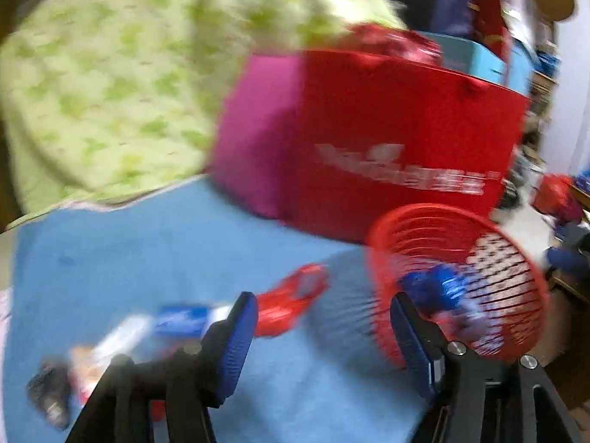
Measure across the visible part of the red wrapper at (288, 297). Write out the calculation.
Real span ≈ 5.2 cm
Edge pixels: (279, 283), (300, 315)
Span in the image = √((300 - 279)² + (315 - 283)²) = 38 px
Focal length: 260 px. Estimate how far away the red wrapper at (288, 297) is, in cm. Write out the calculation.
Distance from the camera = focal length · real span / span in the image = 260 · 5.2 / 38 = 35.6 cm
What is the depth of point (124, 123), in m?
0.667
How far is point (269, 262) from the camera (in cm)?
43.4
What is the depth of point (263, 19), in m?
0.537
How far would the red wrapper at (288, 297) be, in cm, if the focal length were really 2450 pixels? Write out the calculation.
Distance from the camera = focal length · real span / span in the image = 2450 · 5.2 / 38 = 335.3 cm
